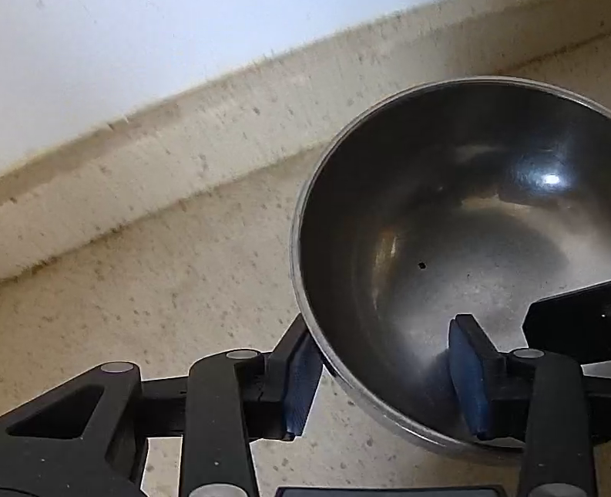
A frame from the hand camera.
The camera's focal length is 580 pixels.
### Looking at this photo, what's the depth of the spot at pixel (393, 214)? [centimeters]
16.1 cm

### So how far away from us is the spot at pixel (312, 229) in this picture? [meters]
0.142 m

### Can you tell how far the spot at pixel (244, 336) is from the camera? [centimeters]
20.8 cm

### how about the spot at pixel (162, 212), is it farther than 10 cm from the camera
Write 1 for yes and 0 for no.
1

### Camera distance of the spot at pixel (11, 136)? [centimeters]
19.3 cm

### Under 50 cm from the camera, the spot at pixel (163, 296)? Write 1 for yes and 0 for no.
1

